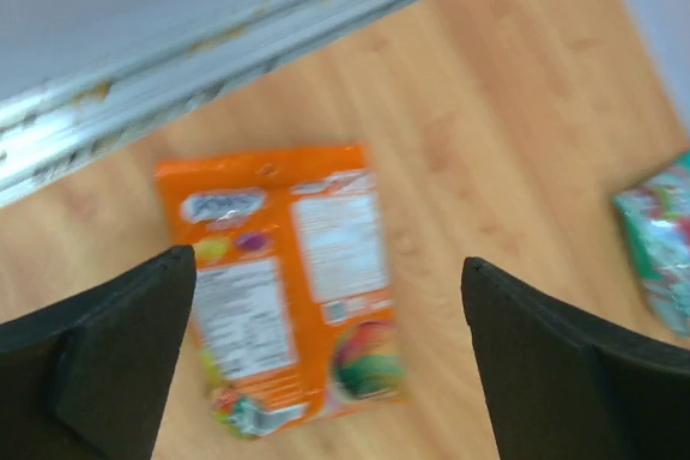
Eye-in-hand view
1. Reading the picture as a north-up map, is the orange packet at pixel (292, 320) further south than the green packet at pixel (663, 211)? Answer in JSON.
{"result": "yes"}
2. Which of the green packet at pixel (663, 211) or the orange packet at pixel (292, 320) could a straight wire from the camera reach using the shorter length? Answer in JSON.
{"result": "the orange packet"}
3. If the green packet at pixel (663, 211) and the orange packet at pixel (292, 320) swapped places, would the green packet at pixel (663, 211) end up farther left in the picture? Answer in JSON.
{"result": "yes"}
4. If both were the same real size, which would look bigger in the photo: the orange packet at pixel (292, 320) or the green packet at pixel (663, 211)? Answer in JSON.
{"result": "the orange packet"}
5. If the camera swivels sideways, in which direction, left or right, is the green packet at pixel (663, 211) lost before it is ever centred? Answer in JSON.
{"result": "left"}
